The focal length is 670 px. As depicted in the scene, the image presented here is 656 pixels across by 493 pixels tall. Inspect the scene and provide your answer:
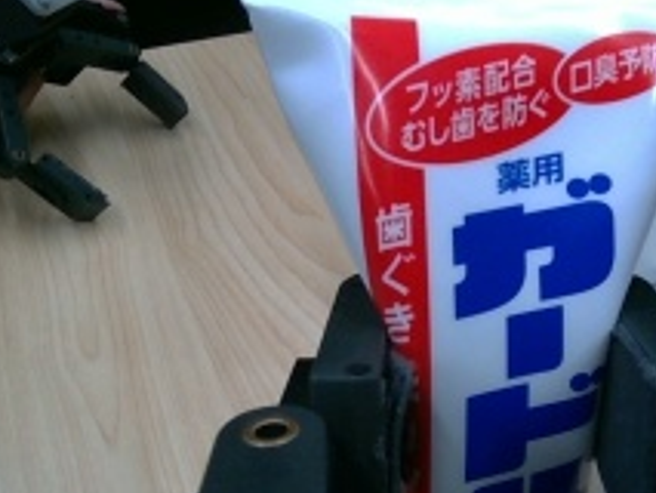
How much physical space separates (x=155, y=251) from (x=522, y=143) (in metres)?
0.327

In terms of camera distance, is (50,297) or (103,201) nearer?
(50,297)

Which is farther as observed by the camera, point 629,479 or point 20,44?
point 20,44

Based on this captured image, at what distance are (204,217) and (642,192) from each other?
13.31 inches

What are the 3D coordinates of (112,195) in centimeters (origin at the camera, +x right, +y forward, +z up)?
(-12.1, 41.1, 2.9)

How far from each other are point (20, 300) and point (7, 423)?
0.071m

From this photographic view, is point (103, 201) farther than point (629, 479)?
Yes

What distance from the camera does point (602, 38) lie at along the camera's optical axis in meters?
0.066

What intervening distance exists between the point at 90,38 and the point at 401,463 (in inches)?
15.35

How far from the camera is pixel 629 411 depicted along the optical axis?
2.95 inches

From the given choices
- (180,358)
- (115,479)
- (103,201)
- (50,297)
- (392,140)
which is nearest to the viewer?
(392,140)

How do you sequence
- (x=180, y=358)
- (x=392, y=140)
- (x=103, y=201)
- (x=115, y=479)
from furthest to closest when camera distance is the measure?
(x=103, y=201) > (x=180, y=358) > (x=115, y=479) > (x=392, y=140)

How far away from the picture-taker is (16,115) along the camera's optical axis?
14.42 inches

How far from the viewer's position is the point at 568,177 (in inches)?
2.83

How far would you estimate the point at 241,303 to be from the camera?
0.348m

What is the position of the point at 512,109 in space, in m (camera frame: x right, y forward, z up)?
(0.020, 0.069, 0.014)

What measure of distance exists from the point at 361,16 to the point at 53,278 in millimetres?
331

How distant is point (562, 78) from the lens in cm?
6.8

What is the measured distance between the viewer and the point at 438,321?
0.078m

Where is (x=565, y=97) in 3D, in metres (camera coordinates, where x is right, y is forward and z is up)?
(0.025, 0.068, 0.016)

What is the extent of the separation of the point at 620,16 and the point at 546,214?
0.022 metres

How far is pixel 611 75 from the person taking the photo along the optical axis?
68 mm

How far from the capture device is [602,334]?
0.262 feet
